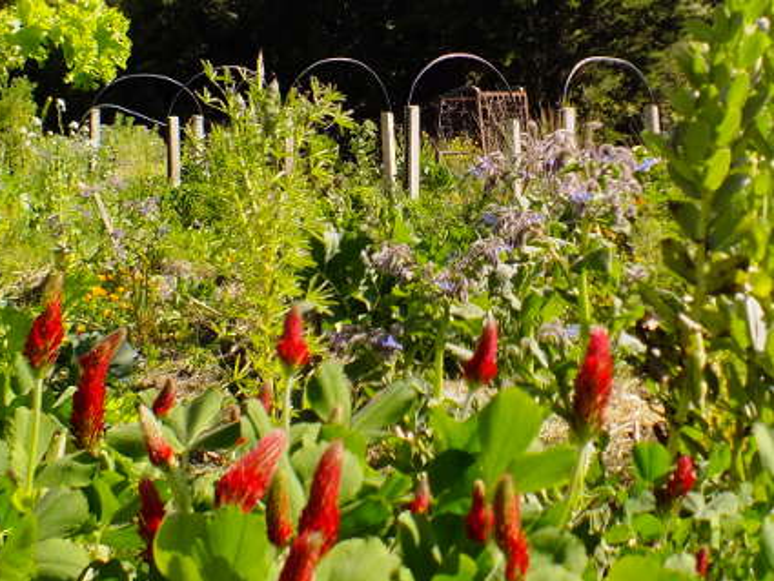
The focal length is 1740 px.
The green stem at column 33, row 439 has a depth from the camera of 29 inches.
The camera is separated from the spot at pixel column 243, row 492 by 24 inches.
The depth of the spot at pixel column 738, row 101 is 42 inches.
